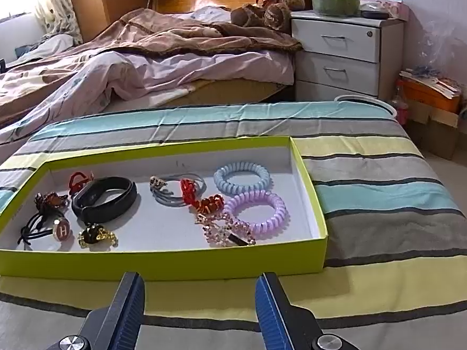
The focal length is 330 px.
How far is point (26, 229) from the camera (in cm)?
29.3
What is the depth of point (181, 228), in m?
0.273
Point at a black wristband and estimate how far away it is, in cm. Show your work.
Pixel: (83, 206)
Edge pixels: (73, 211), (135, 186)
Apparent span = sqrt((135 - 73)^2 + (211 - 186)^2) = 67 px
Real span ≈ 6.3 cm
Depth = focal length * real span / apparent span = 330 * 6.3 / 67 = 31.0 cm
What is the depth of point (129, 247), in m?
0.262
